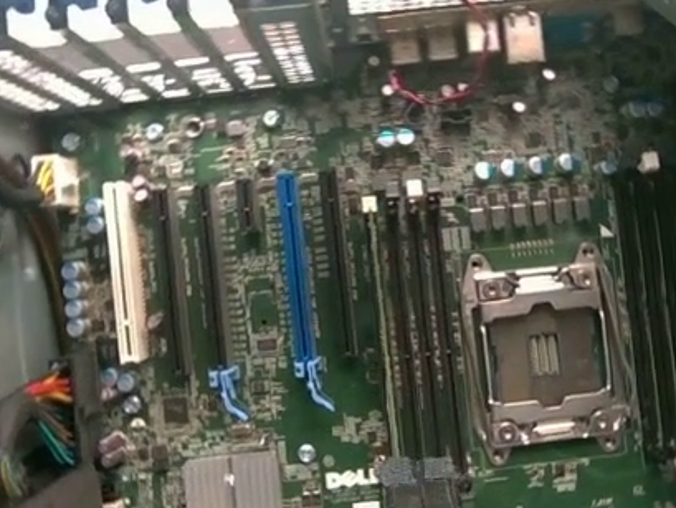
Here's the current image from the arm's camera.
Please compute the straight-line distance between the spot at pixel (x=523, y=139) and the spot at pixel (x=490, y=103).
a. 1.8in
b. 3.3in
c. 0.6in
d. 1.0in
d
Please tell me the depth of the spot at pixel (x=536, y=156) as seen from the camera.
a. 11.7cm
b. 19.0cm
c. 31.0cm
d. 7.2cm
c
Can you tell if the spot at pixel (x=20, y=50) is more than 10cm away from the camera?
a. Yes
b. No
a
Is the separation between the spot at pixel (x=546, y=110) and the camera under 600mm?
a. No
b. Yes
b
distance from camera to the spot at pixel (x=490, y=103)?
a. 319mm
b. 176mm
a
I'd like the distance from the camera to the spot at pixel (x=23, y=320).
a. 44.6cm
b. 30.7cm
b
